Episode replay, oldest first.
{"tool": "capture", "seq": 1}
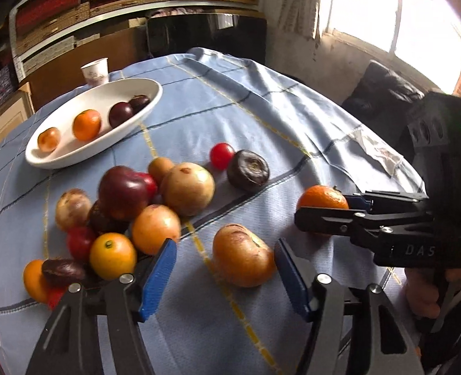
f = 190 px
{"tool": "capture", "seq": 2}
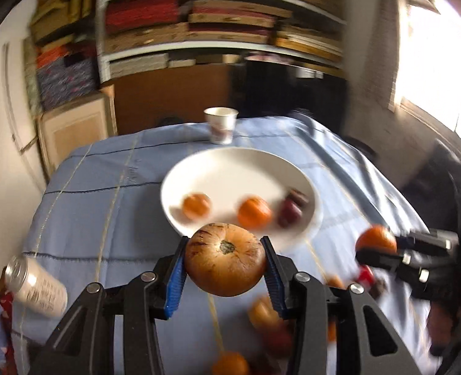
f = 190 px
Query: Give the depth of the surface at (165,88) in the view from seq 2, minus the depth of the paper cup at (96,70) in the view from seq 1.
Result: 73.0 cm.
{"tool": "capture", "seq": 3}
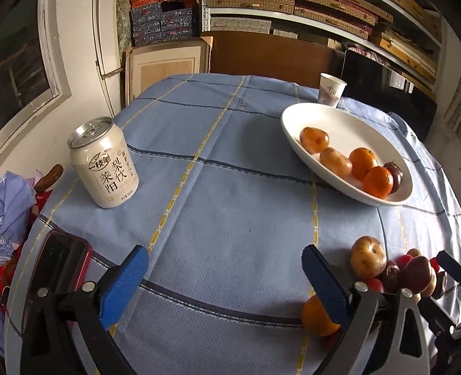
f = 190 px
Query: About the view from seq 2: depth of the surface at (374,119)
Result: 115.0 cm.
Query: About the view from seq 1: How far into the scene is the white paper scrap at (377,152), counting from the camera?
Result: 24.0 cm.
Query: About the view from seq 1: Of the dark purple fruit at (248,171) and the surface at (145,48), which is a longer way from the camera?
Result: The surface at (145,48).
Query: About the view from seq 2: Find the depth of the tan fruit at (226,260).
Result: 9.2 cm.
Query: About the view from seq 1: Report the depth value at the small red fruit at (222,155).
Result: 18.6 cm.
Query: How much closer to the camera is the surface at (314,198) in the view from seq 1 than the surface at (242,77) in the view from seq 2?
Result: 92.9 cm.
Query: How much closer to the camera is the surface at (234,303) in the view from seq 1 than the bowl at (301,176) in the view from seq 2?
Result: 22.4 cm.
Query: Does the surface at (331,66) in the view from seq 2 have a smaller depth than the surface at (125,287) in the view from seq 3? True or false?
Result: False.
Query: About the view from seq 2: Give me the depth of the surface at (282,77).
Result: 110.3 cm.
